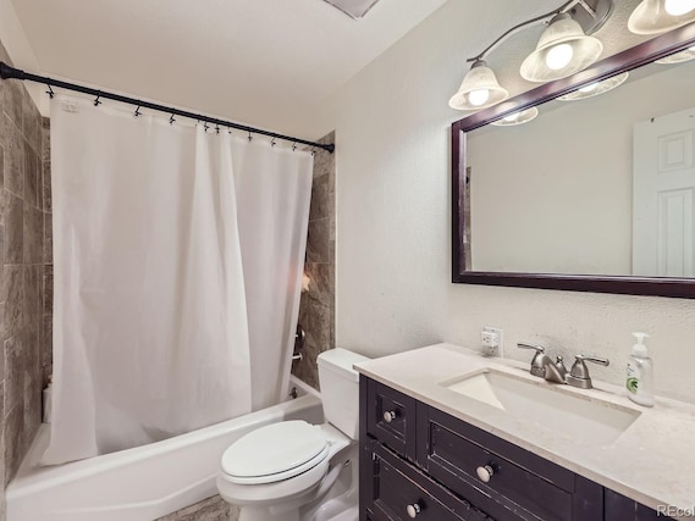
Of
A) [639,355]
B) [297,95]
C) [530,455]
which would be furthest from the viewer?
[297,95]

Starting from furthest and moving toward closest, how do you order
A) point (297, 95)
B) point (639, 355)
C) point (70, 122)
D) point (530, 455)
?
1. point (297, 95)
2. point (70, 122)
3. point (639, 355)
4. point (530, 455)

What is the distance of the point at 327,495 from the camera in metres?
1.64

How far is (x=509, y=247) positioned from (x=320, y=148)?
1403 mm

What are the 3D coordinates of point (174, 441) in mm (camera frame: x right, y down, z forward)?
(-837, 873, 1545)

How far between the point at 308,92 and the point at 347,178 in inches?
24.6

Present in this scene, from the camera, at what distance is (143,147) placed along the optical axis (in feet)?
5.17

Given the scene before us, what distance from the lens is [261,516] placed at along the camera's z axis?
1.27 m

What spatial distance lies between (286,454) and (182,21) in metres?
1.94

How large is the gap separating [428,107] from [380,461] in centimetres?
142

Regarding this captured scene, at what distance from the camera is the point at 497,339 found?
1193 mm

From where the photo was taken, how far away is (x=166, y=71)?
1.80m

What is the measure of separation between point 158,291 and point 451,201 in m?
1.48

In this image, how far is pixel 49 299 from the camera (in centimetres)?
182

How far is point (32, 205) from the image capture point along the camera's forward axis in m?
1.59

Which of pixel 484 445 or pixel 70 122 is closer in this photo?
pixel 484 445

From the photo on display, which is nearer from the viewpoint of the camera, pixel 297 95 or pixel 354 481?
pixel 354 481

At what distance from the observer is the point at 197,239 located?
1669 millimetres

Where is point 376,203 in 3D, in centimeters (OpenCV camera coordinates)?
(16, -31, 173)

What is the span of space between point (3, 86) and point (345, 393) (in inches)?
72.1

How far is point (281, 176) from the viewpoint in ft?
6.57

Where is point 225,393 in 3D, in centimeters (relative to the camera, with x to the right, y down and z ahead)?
(-67, 73, 177)

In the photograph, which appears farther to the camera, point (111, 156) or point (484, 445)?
point (111, 156)
